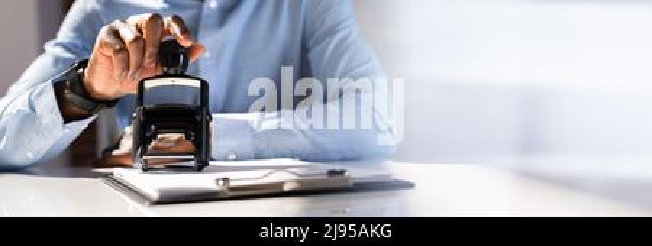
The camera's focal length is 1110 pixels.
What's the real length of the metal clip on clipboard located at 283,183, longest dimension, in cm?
11.1 cm
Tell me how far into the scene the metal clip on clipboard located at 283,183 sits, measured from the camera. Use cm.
94.2 cm
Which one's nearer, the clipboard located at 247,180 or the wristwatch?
the clipboard
